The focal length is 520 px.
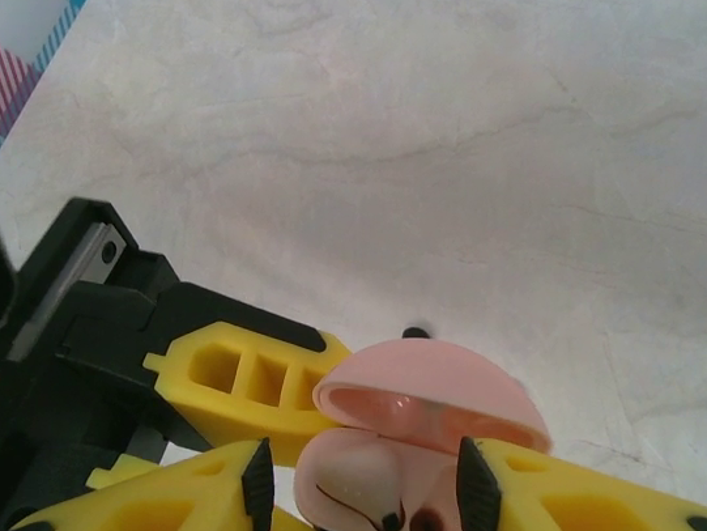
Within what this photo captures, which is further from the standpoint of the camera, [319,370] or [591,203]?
[591,203]

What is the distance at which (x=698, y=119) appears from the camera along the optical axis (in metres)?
0.259

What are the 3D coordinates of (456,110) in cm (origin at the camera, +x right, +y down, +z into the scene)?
(6.4, -9.6, 32.0)

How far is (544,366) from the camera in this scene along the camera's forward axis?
0.256 meters

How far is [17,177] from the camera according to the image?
1.673 feet

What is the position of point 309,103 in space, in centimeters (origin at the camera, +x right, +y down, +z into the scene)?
(-3.2, -11.7, 37.4)

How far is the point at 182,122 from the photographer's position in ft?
1.401

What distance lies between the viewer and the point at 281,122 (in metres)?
0.380

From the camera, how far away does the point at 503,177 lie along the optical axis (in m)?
0.295

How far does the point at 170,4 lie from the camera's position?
1.590 ft

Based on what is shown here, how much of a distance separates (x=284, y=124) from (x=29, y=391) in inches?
12.05

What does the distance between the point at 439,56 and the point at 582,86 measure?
0.094 meters

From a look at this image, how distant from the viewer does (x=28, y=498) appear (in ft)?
0.305

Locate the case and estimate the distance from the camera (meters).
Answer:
[447,480], 0.102 meters

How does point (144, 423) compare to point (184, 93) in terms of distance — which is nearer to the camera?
point (144, 423)

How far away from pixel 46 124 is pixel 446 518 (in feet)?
1.845

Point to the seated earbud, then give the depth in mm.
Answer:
(362, 474), 102 mm

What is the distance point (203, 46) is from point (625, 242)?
1.220 ft

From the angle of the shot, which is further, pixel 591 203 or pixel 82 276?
pixel 591 203
